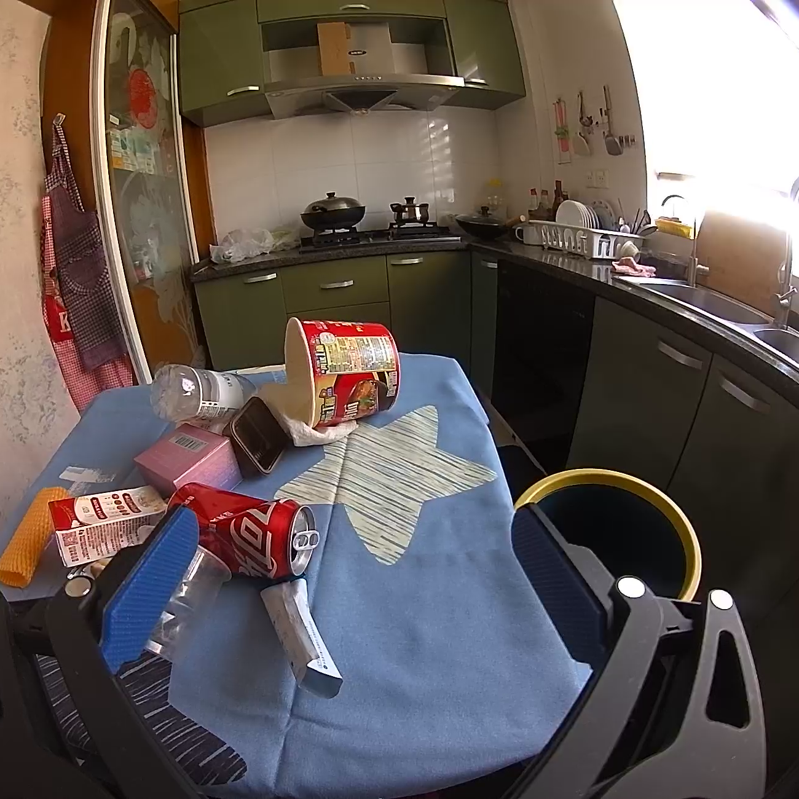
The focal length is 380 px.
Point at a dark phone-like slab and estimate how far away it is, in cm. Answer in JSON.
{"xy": [259, 436], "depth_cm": 39.4}
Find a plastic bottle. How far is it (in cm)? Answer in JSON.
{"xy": [201, 390], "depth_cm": 35.6}
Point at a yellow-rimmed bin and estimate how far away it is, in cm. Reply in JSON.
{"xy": [613, 535], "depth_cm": 38.4}
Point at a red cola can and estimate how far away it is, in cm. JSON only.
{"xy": [250, 531], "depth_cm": 24.3}
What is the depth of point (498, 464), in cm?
34.9
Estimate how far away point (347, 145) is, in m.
1.769
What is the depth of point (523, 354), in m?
1.336
